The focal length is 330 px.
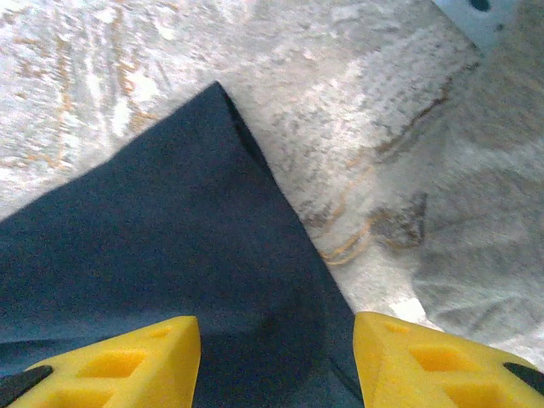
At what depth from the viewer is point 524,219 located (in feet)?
0.264

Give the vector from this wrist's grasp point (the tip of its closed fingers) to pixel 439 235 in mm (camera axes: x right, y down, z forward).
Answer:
(50, -26, 7)

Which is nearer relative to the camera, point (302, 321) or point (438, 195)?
point (438, 195)

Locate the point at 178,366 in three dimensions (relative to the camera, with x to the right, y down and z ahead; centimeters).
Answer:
(-2.2, 3.8, 7.6)

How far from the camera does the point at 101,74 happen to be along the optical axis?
0.460 feet

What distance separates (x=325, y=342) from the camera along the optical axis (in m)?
0.143

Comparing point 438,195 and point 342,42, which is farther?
point 342,42

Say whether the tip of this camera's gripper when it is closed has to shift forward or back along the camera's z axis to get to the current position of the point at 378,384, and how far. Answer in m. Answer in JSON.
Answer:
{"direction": "back", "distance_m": 0.020}

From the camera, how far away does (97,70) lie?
0.460 feet

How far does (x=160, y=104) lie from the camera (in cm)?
14.1

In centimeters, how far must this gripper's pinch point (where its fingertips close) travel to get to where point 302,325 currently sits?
5.3

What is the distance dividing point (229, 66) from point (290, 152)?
0.142 feet

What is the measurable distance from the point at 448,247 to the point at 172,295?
107 mm

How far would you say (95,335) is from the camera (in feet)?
0.470

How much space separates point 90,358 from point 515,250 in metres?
0.101

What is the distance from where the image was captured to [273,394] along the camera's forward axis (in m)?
0.144

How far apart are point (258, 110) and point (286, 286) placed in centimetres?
7.5

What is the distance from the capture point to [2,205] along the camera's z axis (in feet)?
0.509

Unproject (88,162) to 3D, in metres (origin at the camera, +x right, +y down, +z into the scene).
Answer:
(-0.083, -0.019, 0.148)

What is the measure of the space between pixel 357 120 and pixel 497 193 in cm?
6.5

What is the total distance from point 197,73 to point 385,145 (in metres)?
0.084

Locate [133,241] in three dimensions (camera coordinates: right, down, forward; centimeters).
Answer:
(-6.0, 1.6, 14.1)

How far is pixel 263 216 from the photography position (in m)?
0.141

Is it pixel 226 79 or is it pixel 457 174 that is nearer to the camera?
pixel 457 174

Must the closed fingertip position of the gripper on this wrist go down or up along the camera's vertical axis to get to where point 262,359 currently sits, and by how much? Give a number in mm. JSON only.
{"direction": "down", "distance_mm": 32}
